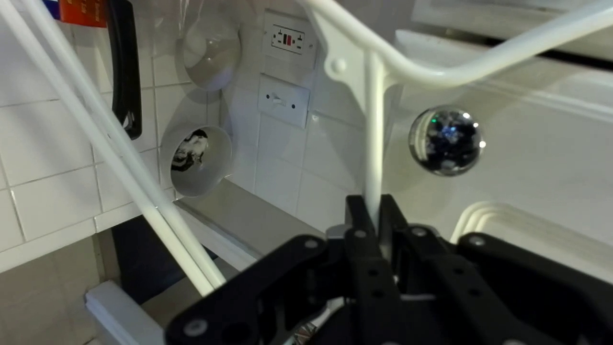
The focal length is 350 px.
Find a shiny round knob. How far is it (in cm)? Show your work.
Pixel: (446, 139)
Opposite edges: (420, 114), (472, 166)
Span in the image = √((472 - 420)² + (166 - 114)²) = 74 px
Actual span ≈ 3.1 cm
Depth = focal length · actual span / span in the image = 350 · 3.1 / 74 = 14.7 cm
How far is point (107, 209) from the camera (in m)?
0.616
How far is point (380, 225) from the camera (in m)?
0.158
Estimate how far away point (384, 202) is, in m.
0.157
